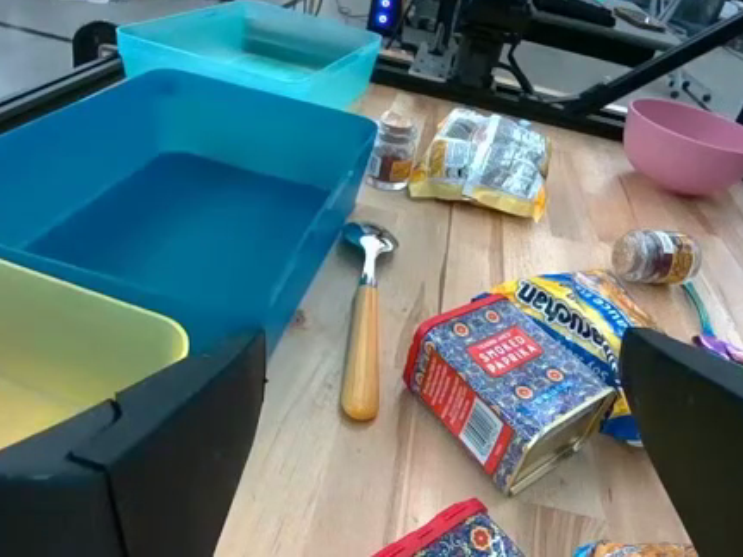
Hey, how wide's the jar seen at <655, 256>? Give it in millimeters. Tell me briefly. Somewhere near 38 millimeters.
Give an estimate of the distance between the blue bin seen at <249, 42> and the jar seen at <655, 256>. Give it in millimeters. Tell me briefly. 569 millimeters or so.
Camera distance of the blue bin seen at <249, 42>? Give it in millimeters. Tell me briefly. Roughly 728 millimeters from the viewpoint.
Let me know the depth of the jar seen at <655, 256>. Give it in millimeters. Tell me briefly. Approximately 420 millimeters.
